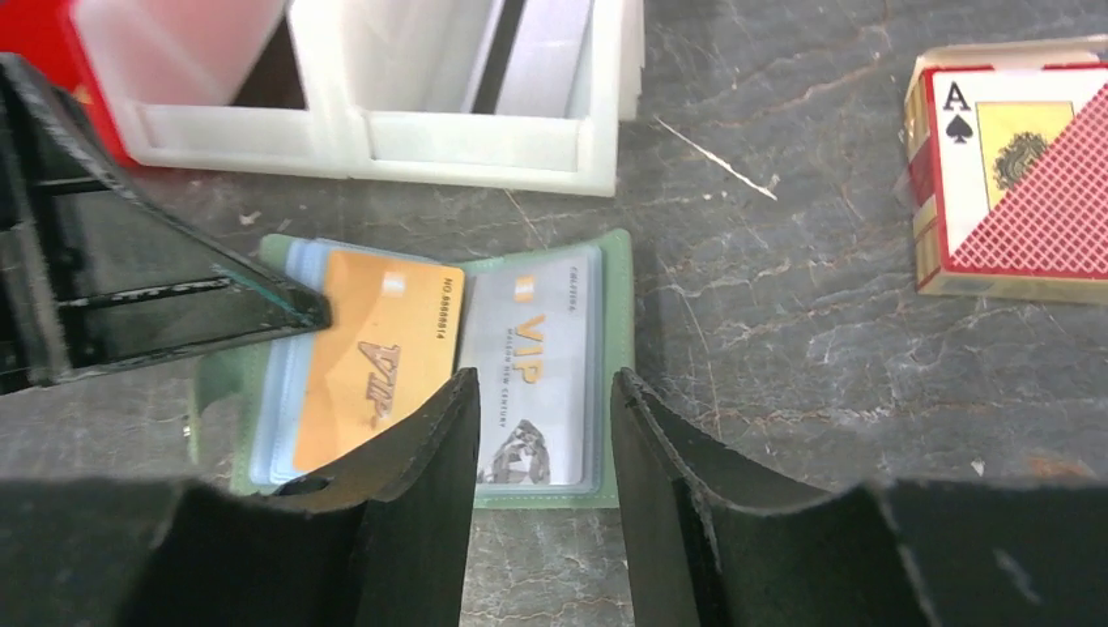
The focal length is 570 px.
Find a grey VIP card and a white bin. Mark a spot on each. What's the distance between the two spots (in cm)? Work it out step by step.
Grey VIP card: at (528, 310), depth ≈ 22.0 cm
White bin: at (386, 51), depth ≈ 25.8 cm
Offset across the image ≈ 13.7 cm
Depth offset = 25.8 − 22.0 = 3.8 cm
Distance = √(offset across the image² + depth offset²) = √(13.7² + 3.8²) = 14.2 cm
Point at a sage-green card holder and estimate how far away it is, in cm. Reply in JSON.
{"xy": [233, 369], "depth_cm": 21.8}
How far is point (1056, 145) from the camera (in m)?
0.201
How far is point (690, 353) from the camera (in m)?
0.221
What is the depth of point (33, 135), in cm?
17.4
